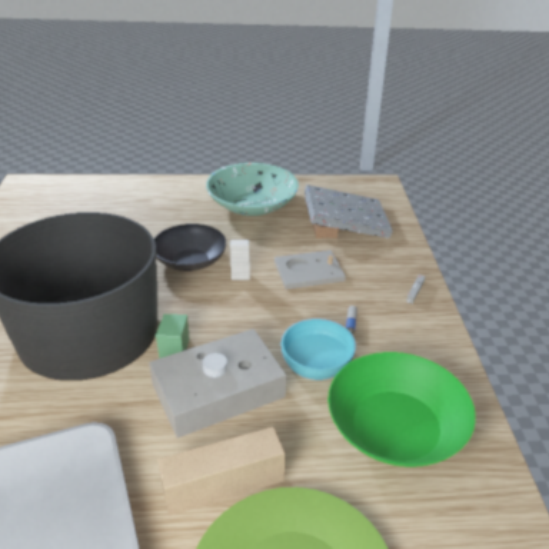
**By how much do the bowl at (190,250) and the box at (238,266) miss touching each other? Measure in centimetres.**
1.9 centimeters

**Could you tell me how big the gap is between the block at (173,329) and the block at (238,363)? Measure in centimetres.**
2.3 centimeters

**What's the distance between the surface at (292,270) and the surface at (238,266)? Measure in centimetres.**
9.0 centimeters

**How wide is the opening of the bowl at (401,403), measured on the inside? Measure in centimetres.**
17.3 centimeters

